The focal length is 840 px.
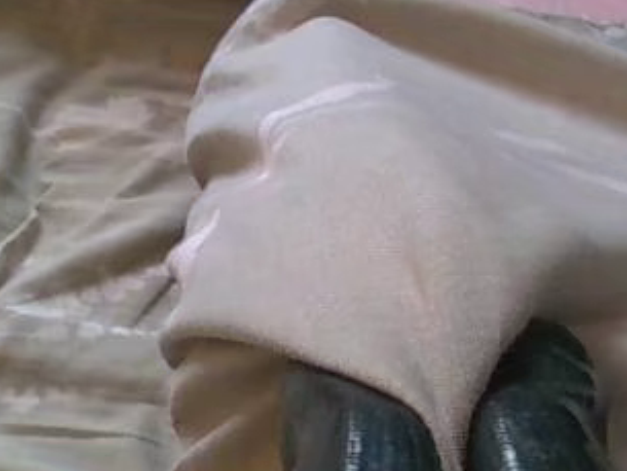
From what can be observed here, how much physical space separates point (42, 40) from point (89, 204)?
176mm

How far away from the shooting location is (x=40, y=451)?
13.52 inches

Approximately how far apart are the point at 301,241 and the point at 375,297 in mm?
24

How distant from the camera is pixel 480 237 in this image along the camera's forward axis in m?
0.090

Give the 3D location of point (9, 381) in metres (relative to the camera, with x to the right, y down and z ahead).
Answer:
(-0.135, 0.066, 0.370)

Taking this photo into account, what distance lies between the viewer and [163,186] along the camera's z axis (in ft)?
1.615

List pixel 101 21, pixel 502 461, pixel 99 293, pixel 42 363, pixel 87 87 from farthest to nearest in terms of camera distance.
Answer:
pixel 101 21
pixel 87 87
pixel 99 293
pixel 42 363
pixel 502 461

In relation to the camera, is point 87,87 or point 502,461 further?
point 87,87

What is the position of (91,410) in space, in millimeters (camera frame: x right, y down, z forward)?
(-98, 77, 363)

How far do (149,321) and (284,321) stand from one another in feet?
1.083

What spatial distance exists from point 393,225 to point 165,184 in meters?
0.411

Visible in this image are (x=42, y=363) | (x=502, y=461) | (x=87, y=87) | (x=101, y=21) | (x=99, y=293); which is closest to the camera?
(x=502, y=461)

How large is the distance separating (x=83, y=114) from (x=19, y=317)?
17.8 cm

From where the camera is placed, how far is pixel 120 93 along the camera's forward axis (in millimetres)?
557

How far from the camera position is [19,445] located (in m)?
0.345

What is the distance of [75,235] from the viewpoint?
45.0 cm

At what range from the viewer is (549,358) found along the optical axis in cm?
7.4

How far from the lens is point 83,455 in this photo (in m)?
0.344

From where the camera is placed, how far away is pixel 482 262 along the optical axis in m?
0.085

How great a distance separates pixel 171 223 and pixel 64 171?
0.076 m

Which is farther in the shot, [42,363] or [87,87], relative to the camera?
[87,87]

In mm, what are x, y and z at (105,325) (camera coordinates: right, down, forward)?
(-100, 44, 402)

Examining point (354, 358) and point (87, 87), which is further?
point (87, 87)
